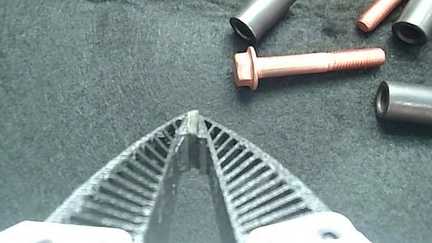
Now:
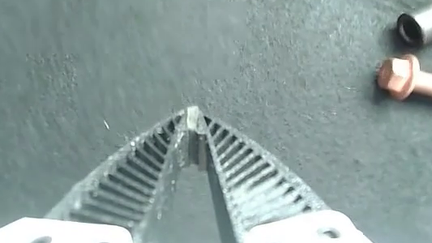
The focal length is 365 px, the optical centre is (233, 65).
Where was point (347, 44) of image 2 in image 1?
[193, 63]
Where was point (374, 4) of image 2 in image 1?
[209, 18]
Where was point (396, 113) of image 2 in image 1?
[258, 108]
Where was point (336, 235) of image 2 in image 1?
on the gripper
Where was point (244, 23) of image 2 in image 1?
[93, 83]
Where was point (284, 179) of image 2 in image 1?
on the gripper
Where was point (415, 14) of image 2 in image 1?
[236, 16]
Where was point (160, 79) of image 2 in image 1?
[26, 169]
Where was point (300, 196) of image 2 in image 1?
on the gripper
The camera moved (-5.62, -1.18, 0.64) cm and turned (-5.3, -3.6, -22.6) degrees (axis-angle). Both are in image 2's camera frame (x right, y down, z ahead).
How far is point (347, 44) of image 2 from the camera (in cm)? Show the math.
In image 1: (193, 63)
Lens distortion: small
With the camera's turn undone = (193, 63) rotated by (5.3, 3.6, 22.6) degrees = (226, 19)
Shift in x = 226 - 347 = -121 px
Pixels from centre = 226 - 233 = -7 px
Depth = (focal length × move right - pixels from centre × move ahead) / shift = (365 × (-5.62) - (-7) × 0.64) / (-121) = (-2051.3 - (-4.48)) / (-121) = -2046.82 / (-121) = 16.9 cm
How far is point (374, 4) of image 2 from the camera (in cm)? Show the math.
In image 1: (209, 18)
Lens distortion: small
With the camera's turn undone = (209, 18) rotated by (5.3, 3.6, 22.6) degrees = (258, -17)
Shift in x = 258 - 374 = -116 px
Pixels from centre = 258 - 233 = 25 px
Depth = (focal length × move right - pixels from centre × move ahead) / shift = (365 × (-5.62) - 25 × 0.64) / (-116) = (-2051.3 - 16) / (-116) = -2067.3 / (-116) = 17.8 cm
